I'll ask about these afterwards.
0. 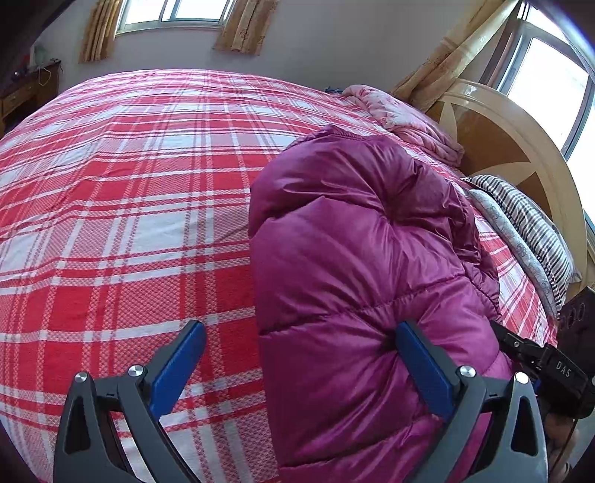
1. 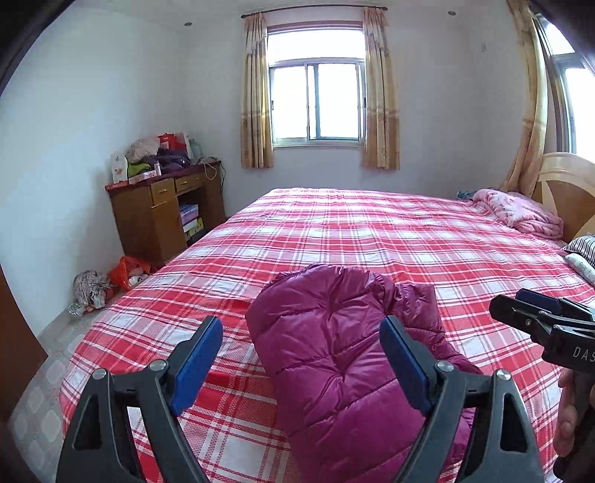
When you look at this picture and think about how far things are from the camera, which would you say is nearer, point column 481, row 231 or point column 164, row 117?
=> Point column 481, row 231
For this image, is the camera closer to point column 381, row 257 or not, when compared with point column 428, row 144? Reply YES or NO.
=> YES
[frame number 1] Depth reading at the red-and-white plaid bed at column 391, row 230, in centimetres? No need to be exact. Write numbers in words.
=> Seventy-one centimetres
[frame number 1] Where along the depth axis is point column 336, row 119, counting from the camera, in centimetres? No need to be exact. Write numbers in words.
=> One hundred eighty-nine centimetres
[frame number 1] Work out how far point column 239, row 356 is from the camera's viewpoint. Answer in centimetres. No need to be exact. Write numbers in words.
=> Twenty-eight centimetres
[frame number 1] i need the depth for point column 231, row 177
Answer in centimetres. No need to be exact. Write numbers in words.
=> Two hundred eighteen centimetres
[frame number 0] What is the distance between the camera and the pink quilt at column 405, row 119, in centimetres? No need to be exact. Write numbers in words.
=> Sixty-nine centimetres
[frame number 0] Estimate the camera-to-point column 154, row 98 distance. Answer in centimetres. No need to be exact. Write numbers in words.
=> Thirty-one centimetres
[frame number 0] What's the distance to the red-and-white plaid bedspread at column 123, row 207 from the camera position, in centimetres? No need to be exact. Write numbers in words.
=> Fourteen centimetres
